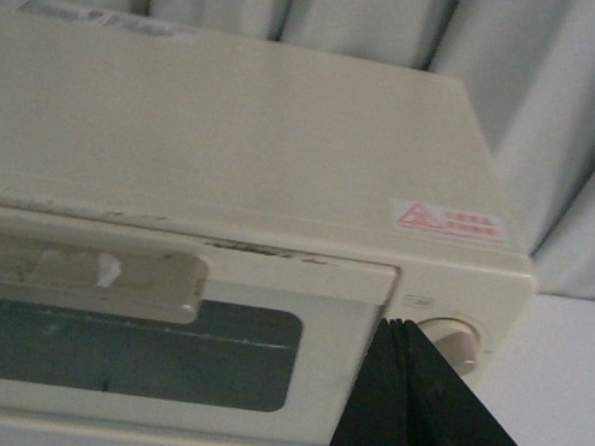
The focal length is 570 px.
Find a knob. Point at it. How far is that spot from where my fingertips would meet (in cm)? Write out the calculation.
Where the fingertips would meet: at (373, 332), depth ≈ 10.0 cm
Knob: at (454, 342), depth ≈ 26.0 cm
Forward = object depth − fingertip depth = 26.0 − 10.0 = 16.0 cm
Right of the fingertips ≈ 5.0 cm
Down from the fingertips ≈ 4.1 cm
Distance = √(forward² + right² + down²) = √(16.0² + 5.0² + 4.1²) = 17.3 cm
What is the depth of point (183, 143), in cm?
27.0
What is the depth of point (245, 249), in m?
0.233
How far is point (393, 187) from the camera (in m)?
0.276
